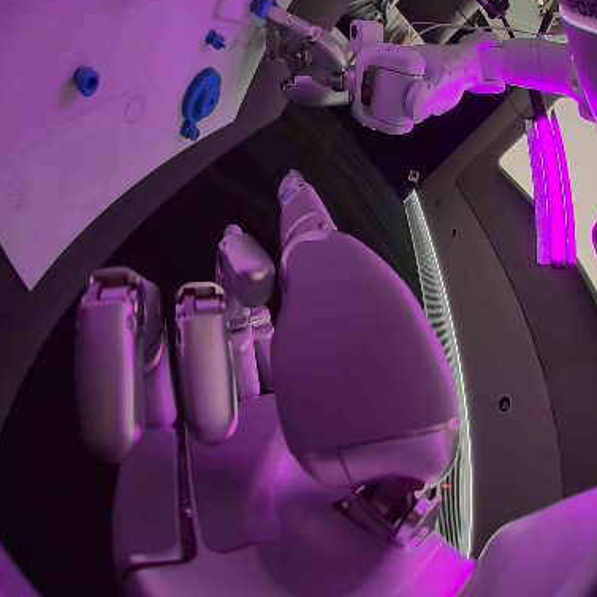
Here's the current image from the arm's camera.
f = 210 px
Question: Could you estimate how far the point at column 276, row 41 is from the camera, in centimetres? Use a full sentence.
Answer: The estimated depth of the point at column 276, row 41 from the camera is 21.3 centimetres.

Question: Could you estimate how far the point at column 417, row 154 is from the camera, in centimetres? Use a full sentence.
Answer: The estimated depth of the point at column 417, row 154 from the camera is 209.4 centimetres.

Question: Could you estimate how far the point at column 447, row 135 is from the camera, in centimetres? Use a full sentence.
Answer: The estimated depth of the point at column 447, row 135 from the camera is 190.2 centimetres.

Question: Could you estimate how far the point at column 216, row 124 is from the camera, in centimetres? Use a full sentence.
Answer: The estimated depth of the point at column 216, row 124 from the camera is 29.7 centimetres.

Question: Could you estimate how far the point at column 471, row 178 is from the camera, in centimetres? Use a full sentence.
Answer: The estimated depth of the point at column 471, row 178 from the camera is 166.4 centimetres.

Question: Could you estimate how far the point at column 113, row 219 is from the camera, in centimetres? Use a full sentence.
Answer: The estimated depth of the point at column 113, row 219 from the camera is 19.5 centimetres.

